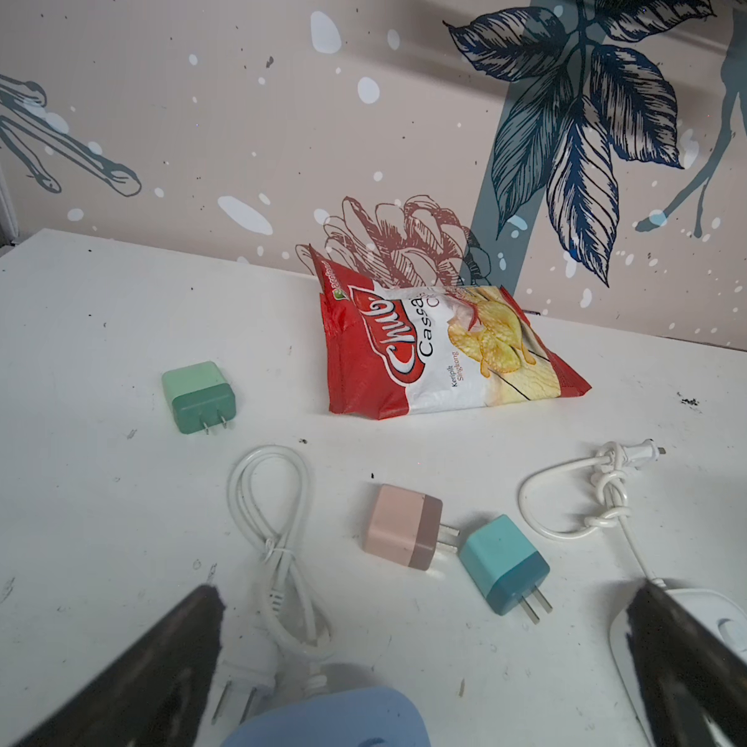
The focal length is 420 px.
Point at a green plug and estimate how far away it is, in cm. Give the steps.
Pixel: (199, 395)
Endpoints: (187, 366), (211, 425)
Span in pixels = √((211 - 187)² + (425 - 366)²) = 64 px
Actual span ≈ 4.7 cm
Distance from the camera = focal length × actual span / span in pixels = 420 × 4.7 / 64 = 30.8 cm
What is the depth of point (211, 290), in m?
0.46
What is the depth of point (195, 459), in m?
0.30
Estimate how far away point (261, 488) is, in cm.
29.9
